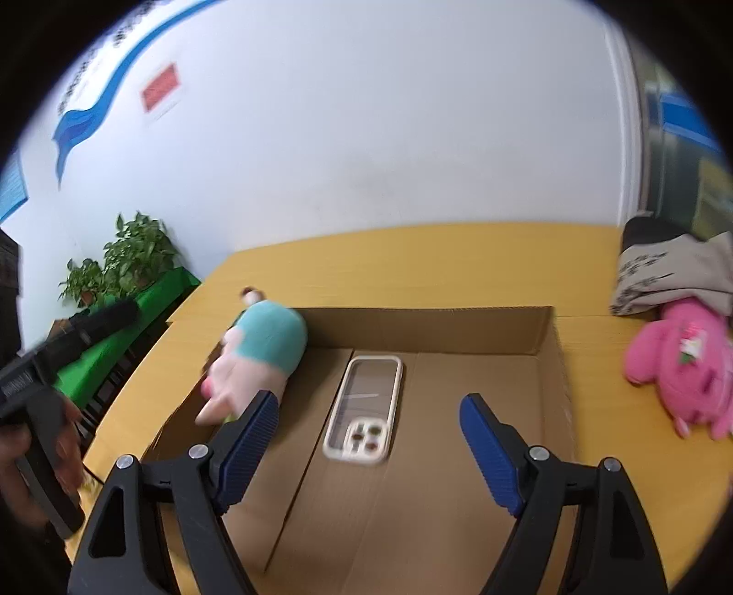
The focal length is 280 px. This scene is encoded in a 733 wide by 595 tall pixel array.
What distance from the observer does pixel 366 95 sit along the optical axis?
0.544 metres

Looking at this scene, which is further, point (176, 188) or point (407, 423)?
point (176, 188)

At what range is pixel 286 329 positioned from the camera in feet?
1.161

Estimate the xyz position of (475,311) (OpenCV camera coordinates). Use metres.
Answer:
(0.126, -0.004, 0.316)

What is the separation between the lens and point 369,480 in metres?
0.261

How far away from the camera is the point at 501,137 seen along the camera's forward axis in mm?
539

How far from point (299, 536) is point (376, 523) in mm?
83

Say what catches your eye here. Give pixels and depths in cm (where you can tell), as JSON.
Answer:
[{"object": "pink plush", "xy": [687, 366]}, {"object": "yellow table", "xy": [412, 256], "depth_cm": 61.8}, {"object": "folded grey cloth", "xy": [674, 275]}, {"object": "box", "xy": [545, 339], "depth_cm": 29.8}]

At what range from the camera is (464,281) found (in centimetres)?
50.4

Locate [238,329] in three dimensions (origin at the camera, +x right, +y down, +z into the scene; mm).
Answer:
(-165, 18, 332)

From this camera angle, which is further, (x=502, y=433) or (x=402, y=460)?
(x=402, y=460)

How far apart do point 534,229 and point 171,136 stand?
4.018ft

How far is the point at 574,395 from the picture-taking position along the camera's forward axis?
272 mm

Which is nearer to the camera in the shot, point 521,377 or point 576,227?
point 521,377

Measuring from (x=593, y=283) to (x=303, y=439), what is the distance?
56.3 cm

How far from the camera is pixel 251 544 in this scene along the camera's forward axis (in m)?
0.212

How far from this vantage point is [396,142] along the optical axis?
2.027 feet

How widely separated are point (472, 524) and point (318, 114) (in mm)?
862
